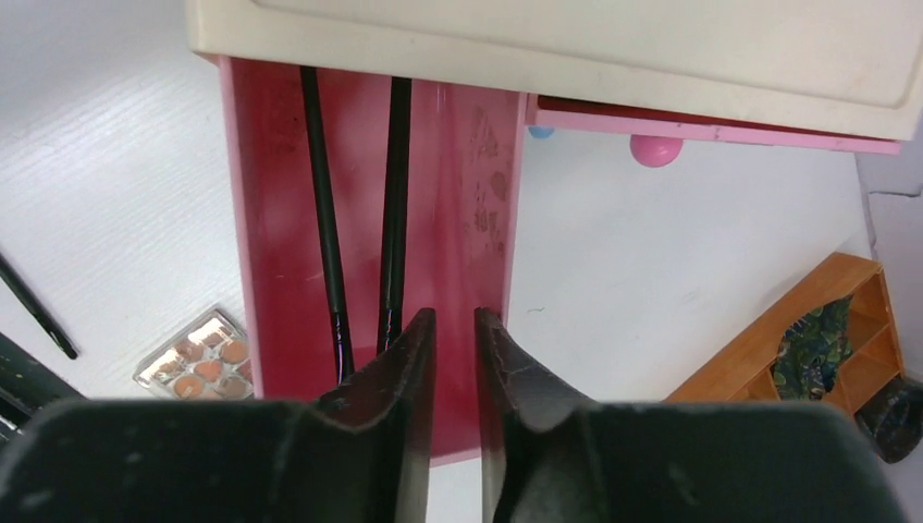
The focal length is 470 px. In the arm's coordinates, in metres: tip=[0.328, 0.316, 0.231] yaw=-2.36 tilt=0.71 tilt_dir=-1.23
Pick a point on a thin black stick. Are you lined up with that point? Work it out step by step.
Thin black stick: pixel (398, 122)
Spot straight below the gripper: (406, 267)
Error right in the image ≈ -0.012 m
Error up in the image ≈ 0.059 m
Image right, in the arm's axes = (cos(yaw), sin(yaw)) = (cos(-2.36), sin(-2.36)) = (-0.710, -0.704)
Image up, in the arm's axes = (-sin(yaw), cos(yaw)) = (0.704, -0.710)
Move = error right × image right + error up × image up = -0.012 × (-0.710, -0.704) + 0.059 × (0.704, -0.710) = (0.050, -0.033) m
Target = tip + move = (0.328, 0.316) + (0.050, -0.033) = (0.378, 0.283) m
Distance to move = √(0.050² + (-0.033)²) = 0.060 m
Lined up (within 0.02 m)? 0.060 ≥ 0.02, so no
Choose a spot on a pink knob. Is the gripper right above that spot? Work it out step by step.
Pink knob: pixel (655, 149)
Spot straight below the gripper: (406, 267)
Error right in the image ≈ 0.085 m
Error up in the image ≈ 0.051 m
Image right, in the arm's axes = (cos(yaw), sin(yaw)) = (cos(-2.36), sin(-2.36)) = (-0.710, -0.704)
Image up, in the arm's axes = (-sin(yaw), cos(yaw)) = (0.704, -0.710)
Move = error right × image right + error up × image up = 0.085 × (-0.710, -0.704) + 0.051 × (0.704, -0.710) = (-0.024, -0.096) m
Target = tip + move = (0.328, 0.316) + (-0.024, -0.096) = (0.304, 0.220) m
Distance to move = √((-0.024)² + (-0.096)²) = 0.099 m
Lined up (within 0.02 m)? 0.099 ≥ 0.02, so no
